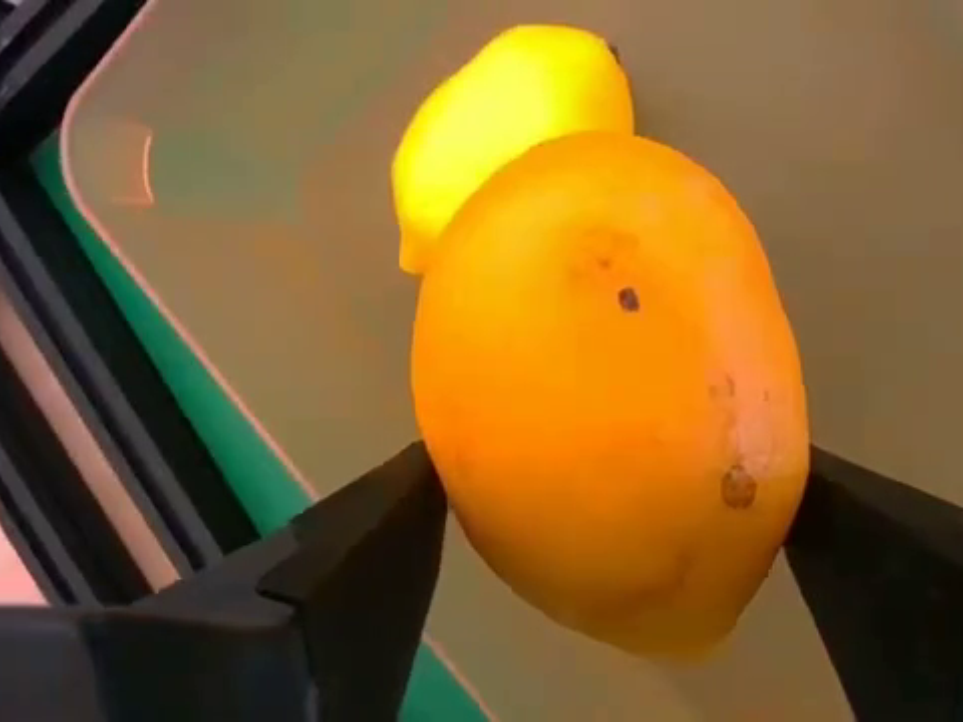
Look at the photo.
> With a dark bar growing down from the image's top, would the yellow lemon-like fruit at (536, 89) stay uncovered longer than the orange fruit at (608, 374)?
No
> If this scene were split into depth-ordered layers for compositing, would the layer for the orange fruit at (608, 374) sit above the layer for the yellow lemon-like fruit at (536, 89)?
Yes
